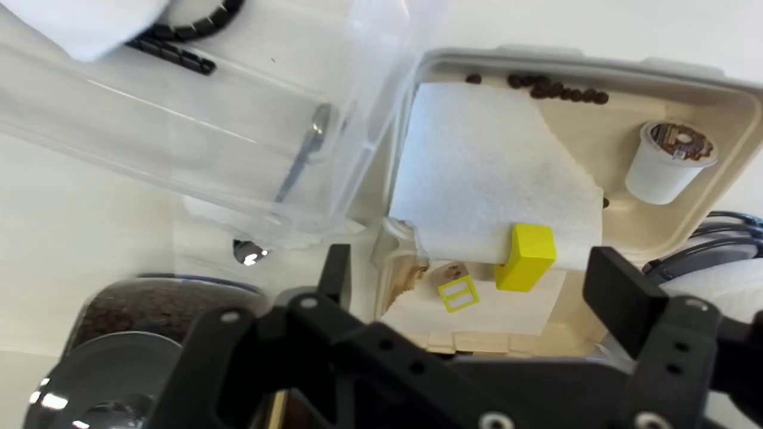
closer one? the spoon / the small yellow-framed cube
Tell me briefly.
That's the spoon.
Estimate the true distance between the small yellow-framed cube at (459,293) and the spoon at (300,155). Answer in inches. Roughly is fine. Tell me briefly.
It's about 8 inches.
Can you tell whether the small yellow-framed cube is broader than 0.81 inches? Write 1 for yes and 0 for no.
1
